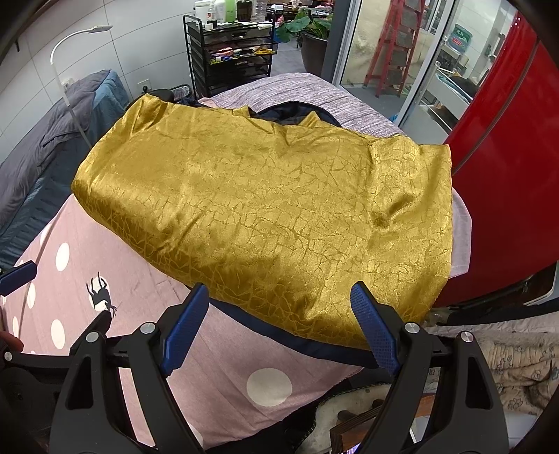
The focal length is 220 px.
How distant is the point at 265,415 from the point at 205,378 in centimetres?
12.0

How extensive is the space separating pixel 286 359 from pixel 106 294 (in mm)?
377

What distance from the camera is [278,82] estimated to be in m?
0.546

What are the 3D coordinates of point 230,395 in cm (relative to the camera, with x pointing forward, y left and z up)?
(27.8, 8.1, -27.5)

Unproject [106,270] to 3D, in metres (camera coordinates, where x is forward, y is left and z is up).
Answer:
(0.346, 0.366, -0.084)

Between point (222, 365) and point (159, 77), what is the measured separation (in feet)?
5.453

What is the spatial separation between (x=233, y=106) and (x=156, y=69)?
1.134 meters

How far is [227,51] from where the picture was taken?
71.8cm

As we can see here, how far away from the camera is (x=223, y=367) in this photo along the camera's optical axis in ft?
0.980

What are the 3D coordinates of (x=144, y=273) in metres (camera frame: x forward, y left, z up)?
(0.356, 0.260, -0.083)

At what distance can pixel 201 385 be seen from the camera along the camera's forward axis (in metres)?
0.279

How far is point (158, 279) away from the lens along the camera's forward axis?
35.4cm

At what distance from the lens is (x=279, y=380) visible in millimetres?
297

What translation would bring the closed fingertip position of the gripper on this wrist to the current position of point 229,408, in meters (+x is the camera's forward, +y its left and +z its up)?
(0.137, 0.084, -0.263)

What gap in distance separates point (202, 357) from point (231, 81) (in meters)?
1.145

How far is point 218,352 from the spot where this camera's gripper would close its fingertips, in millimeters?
265

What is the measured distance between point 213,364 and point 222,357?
0.020m

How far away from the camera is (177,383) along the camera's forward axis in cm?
27.4

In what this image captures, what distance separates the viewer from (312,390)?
292 mm

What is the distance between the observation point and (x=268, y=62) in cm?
85.7
